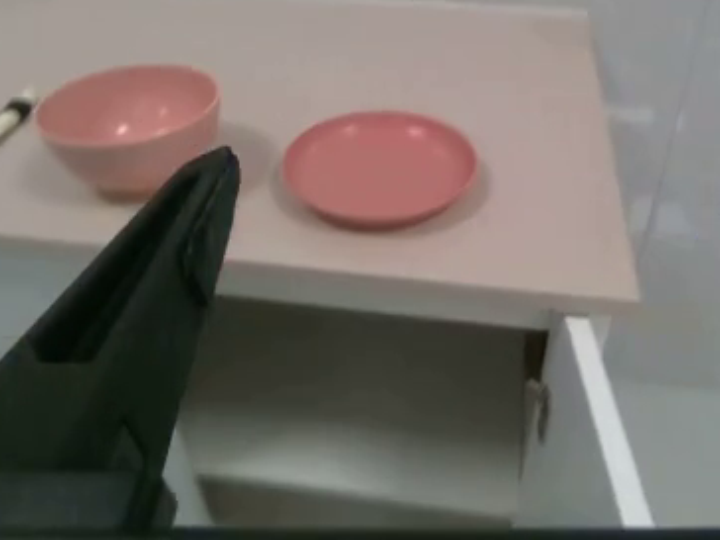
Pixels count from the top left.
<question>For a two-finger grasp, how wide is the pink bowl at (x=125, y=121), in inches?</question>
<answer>I'd say 5.7 in.</answer>
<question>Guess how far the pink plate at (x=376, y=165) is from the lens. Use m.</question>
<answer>0.594 m or so.</answer>
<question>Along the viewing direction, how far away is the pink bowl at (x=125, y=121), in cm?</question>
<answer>I'd say 59.6 cm.</answer>
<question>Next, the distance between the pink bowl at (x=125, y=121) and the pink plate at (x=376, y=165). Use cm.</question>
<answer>About 23.6 cm apart.</answer>
